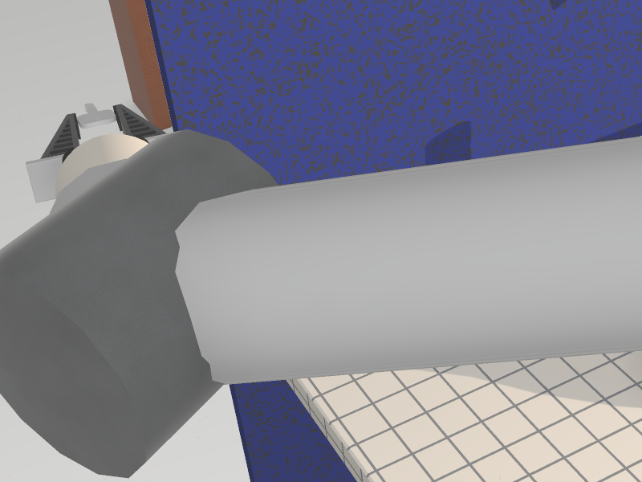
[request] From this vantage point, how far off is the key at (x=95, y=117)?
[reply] 26.9 inches
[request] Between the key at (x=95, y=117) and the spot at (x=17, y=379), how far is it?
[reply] 11.7 inches
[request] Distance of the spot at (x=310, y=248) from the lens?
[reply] 14.8 inches
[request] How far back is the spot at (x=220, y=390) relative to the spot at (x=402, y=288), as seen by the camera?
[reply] 68.2 inches
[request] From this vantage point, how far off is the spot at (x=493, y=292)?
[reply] 14.1 inches
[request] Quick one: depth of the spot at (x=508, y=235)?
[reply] 14.0 inches
